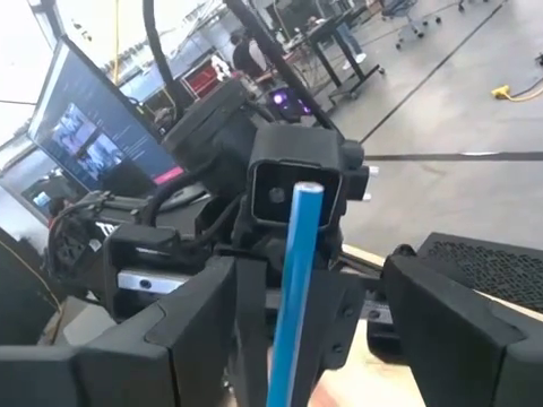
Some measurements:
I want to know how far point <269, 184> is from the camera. 18.1 cm
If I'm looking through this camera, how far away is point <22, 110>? 403.8 cm
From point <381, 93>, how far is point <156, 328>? 452.0 cm
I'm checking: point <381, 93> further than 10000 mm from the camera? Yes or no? No
